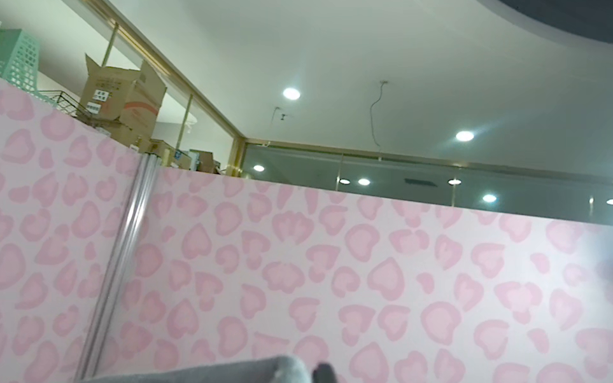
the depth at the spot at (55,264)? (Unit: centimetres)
84.3 cm
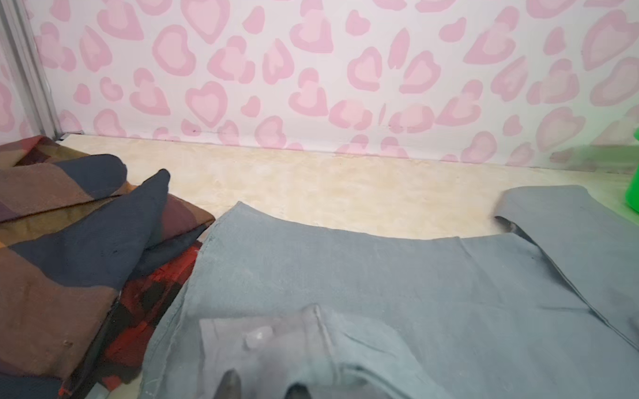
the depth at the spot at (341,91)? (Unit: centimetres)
55.3 cm
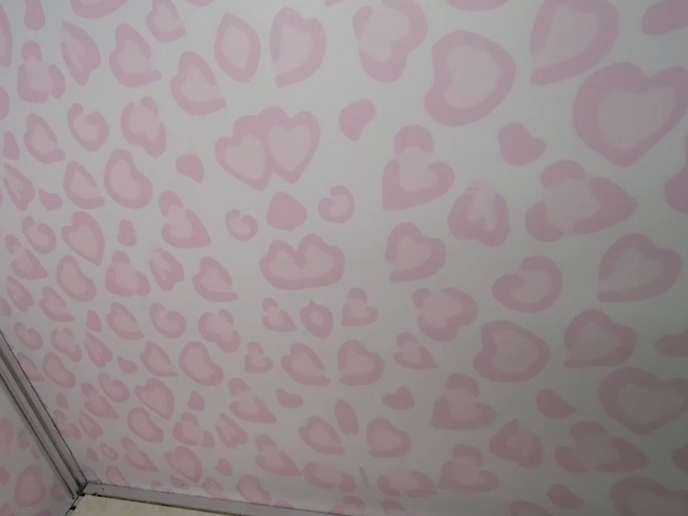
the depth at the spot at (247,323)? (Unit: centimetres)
63.9 cm
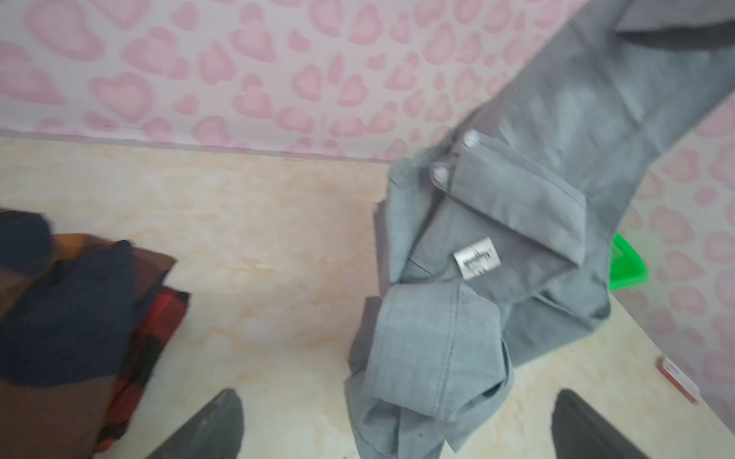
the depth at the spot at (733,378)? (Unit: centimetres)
57.1 cm
